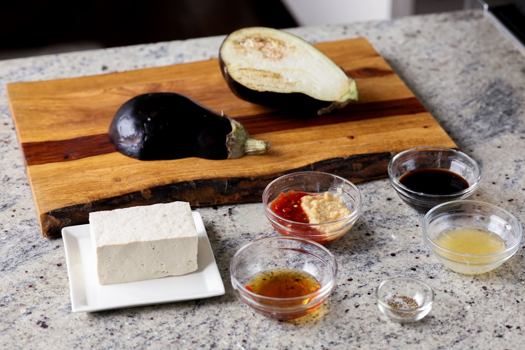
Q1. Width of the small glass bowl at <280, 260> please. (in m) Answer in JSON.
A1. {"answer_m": 0.103}

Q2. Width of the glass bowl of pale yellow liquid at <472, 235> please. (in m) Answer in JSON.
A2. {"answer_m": 0.099}

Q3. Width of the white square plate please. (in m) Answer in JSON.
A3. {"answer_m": 0.146}

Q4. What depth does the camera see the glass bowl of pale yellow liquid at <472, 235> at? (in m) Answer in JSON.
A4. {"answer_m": 0.948}

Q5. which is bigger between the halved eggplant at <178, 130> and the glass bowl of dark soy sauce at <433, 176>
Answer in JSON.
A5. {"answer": "halved eggplant"}

